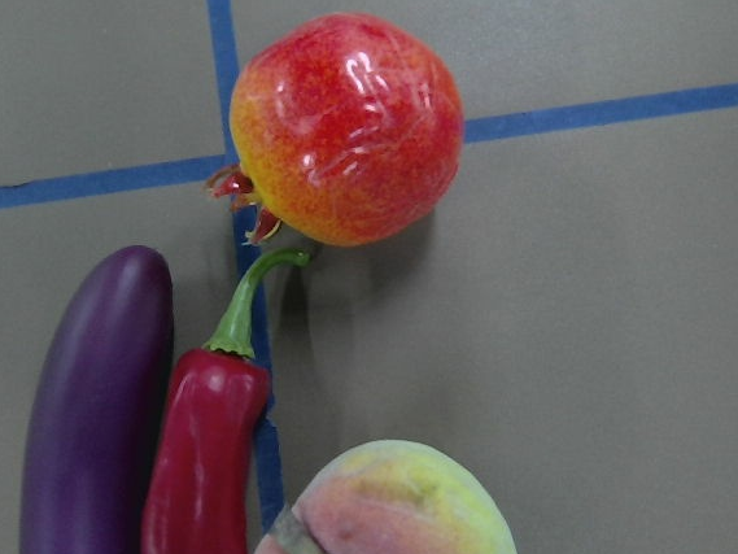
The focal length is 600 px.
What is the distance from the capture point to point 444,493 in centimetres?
17.2

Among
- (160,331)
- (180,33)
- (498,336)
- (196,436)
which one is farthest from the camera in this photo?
(180,33)

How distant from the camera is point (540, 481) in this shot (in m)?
0.231

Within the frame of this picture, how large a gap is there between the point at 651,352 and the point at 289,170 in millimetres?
158

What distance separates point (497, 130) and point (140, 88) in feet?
0.500

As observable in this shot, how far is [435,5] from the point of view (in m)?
0.257

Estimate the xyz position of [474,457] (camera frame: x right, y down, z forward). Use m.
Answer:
(0.041, 0.070, 0.232)

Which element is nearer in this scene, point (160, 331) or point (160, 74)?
point (160, 331)

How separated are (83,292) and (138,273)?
2.0 cm

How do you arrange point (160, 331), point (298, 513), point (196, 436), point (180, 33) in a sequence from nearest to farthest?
point (298, 513) → point (196, 436) → point (160, 331) → point (180, 33)

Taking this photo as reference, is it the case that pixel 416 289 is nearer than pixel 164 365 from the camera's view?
No

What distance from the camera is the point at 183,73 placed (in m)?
0.256

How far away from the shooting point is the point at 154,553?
0.190 m

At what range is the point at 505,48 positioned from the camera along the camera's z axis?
0.833ft

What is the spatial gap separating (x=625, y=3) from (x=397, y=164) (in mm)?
150

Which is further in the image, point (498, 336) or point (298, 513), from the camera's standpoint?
point (498, 336)

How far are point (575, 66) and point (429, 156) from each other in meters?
0.107

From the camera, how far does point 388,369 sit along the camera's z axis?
0.779ft

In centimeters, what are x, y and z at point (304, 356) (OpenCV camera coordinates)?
(-2.6, 3.2, 23.9)

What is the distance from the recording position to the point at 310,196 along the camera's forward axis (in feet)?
0.605

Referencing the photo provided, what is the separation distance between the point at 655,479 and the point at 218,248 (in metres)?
0.194

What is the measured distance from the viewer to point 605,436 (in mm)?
232

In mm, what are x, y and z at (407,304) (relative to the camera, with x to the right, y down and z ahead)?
(16, 11, 241)
